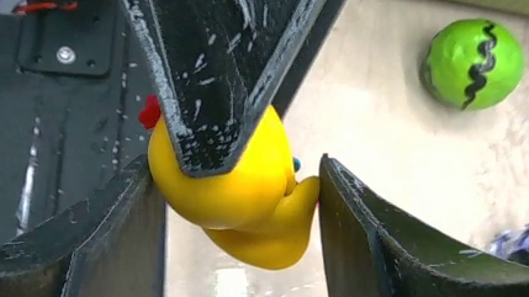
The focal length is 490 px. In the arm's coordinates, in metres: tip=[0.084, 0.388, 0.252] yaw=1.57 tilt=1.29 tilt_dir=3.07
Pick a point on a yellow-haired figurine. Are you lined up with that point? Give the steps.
Yellow-haired figurine: pixel (254, 211)
Going straight down, the gripper lands at: (239, 166)
Offset right in the image ≈ -0.001 m
Offset up in the image ≈ -0.017 m
Image right, in the arm's axes = (cos(yaw), sin(yaw)) = (cos(1.57), sin(1.57)) = (0.001, 1.000)
Image up, in the arm's axes = (-sin(yaw), cos(yaw)) = (-1.000, 0.001)
Move = offset right × image right + offset up × image up = -0.001 × (0.001, 1.000) + (-0.017) × (-1.000, 0.001) = (0.017, -0.001) m
Goal = tip + move = (0.084, 0.388) + (0.017, -0.001) = (0.101, 0.387) m
Distance to move = √(0.017² + (-0.001)²) = 0.017 m
Lined up (within 0.02 m)? 0.017 < 0.02, so yes
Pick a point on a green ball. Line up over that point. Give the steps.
Green ball: pixel (474, 64)
Going straight down, the gripper lands at: (239, 166)
Offset right in the image ≈ 0.240 m
Offset up in the image ≈ 0.151 m
Image right, in the arm's axes = (cos(yaw), sin(yaw)) = (cos(1.57), sin(1.57)) = (0.001, 1.000)
Image up, in the arm's axes = (-sin(yaw), cos(yaw)) = (-1.000, 0.001)
Move = offset right × image right + offset up × image up = 0.240 × (0.001, 1.000) + 0.151 × (-1.000, 0.001) = (-0.151, 0.240) m
Goal = tip + move = (0.084, 0.388) + (-0.151, 0.240) = (-0.067, 0.628) m
Distance to move = √((-0.151)² + 0.240²) = 0.284 m
Already lined up (within 0.02 m)? 0.284 ≥ 0.02, so no
